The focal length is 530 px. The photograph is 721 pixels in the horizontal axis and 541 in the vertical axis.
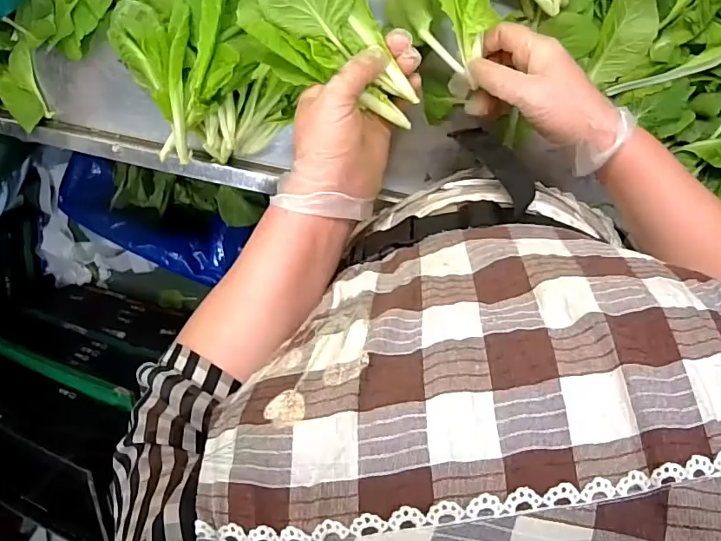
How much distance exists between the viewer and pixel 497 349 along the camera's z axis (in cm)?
23.3

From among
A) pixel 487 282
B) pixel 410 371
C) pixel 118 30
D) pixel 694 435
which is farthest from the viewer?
pixel 118 30

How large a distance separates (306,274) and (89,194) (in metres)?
0.63

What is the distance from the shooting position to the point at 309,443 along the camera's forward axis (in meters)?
0.22

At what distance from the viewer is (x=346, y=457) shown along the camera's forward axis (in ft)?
0.70

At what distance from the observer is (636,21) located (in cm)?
38.9

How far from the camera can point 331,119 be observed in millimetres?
355

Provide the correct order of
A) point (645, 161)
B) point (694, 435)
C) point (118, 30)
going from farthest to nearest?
point (118, 30), point (645, 161), point (694, 435)

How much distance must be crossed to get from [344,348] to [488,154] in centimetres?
21.2

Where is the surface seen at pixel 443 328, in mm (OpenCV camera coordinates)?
(39, 28, 252)

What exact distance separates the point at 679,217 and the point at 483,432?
0.22 m

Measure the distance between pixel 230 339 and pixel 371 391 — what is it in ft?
0.50

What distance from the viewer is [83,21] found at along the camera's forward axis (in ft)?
1.54

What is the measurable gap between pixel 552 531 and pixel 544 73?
1.000 feet

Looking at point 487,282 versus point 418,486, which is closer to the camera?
point 418,486

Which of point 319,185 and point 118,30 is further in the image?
point 118,30

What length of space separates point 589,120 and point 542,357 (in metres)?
0.20

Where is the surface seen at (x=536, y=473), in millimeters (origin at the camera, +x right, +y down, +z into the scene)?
(67, 82, 192)

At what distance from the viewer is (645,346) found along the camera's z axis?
0.21 meters

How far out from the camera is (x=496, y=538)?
17.5 centimetres

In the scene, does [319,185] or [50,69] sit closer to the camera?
[319,185]

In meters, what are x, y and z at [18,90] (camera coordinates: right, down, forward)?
(-0.421, -0.197, 0.519)

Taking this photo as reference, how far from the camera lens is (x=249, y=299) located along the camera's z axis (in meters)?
0.36
